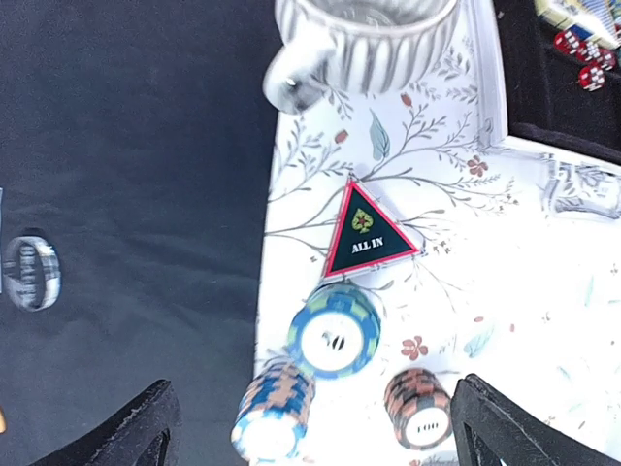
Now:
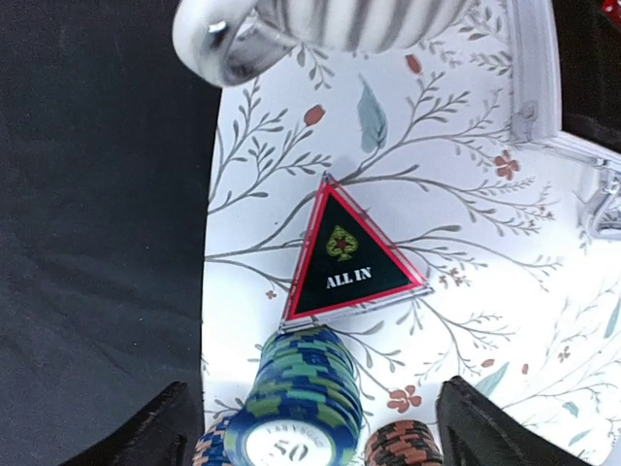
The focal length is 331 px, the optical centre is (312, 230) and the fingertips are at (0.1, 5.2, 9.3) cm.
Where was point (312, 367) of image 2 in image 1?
[346, 290]
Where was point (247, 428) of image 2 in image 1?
[305, 322]
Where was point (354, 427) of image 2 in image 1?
[376, 324]
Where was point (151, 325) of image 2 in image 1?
[221, 286]
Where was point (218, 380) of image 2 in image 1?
[269, 332]
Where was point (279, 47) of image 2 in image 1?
[320, 91]
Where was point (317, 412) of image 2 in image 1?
[351, 306]
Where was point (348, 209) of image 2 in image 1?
[366, 197]
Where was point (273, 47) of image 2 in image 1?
[316, 92]
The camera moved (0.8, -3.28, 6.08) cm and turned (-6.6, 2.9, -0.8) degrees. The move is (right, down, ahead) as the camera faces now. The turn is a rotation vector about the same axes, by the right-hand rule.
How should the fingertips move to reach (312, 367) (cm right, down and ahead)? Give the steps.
Match in image 1: (346, 290)
Lens distortion: small
Corrected for the turn = (346, 290) rotated by (6.6, -2.9, 0.8) degrees = (328, 251)
Shift in y = 251 - 367 = -116 px
Pixels from centre = 251 - 230 = 21 px
Depth = (focal length * move down - pixels from centre * move ahead) / shift = (331 * (-3.28) - 21 * 6.08) / (-116) = (-1085.68 - 127.68) / (-116) = -1213.36 / (-116) = 10.5 cm
Right of the camera ~ 0.0 cm
Down from the camera ~ 4.6 cm
Offset = (right, down, depth) - fingertips = (0.0, 4.6, 10.5) - (0.1, 5.2, 9.3) = (-0.1, -0.6, 1.2) cm
If I closed now, would that point be between the fingertips? maybe
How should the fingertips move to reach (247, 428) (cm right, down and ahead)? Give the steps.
Match in image 1: (305, 322)
Lens distortion: too large to triangulate
Estimated depth ~ 8.1 cm
Right of the camera ~ -1.8 cm
Down from the camera ~ 5.6 cm
Offset = (right, down, depth) - fingertips = (-1.8, 5.6, 8.1) - (0.1, 5.2, 9.3) = (-1.9, 0.4, -1.2) cm
If I closed now, would that point be between the fingertips? yes
